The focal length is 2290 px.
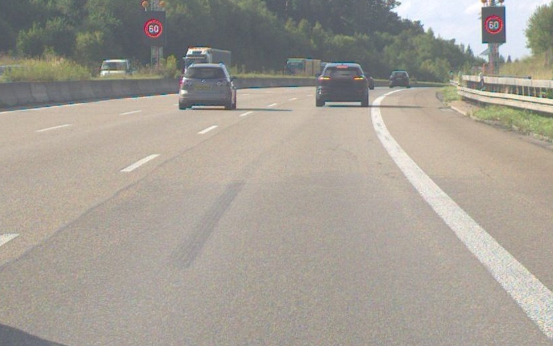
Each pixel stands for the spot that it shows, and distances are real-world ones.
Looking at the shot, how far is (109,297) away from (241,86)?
5984cm

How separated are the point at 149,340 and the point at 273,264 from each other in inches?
185

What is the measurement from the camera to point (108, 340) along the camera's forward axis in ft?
41.5

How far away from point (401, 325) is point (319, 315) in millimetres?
563

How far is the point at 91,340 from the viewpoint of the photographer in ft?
41.3

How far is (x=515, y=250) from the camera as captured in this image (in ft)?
60.9

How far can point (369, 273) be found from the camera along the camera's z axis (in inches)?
655

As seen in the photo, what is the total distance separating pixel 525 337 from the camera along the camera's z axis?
12.9 metres

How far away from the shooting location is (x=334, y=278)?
1624cm

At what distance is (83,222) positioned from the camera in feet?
70.0

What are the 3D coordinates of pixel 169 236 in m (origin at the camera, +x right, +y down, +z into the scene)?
(-0.92, 0.54, 19.78)

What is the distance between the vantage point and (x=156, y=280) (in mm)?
16147

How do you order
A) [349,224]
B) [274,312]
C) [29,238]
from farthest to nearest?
[349,224] → [29,238] → [274,312]

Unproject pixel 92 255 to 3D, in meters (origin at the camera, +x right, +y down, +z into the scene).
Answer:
(-1.44, 0.64, 17.98)

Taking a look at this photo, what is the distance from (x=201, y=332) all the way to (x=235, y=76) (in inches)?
2424

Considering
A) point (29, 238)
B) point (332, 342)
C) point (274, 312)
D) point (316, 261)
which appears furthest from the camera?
point (29, 238)

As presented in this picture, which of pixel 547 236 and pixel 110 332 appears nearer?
pixel 110 332

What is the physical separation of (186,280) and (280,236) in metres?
3.84

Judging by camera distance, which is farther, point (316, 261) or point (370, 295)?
point (316, 261)

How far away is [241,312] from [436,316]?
119 cm

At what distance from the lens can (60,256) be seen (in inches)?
705

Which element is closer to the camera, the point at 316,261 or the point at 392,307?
the point at 392,307

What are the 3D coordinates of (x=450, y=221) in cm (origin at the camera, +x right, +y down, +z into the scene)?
(167, 46, 2195)
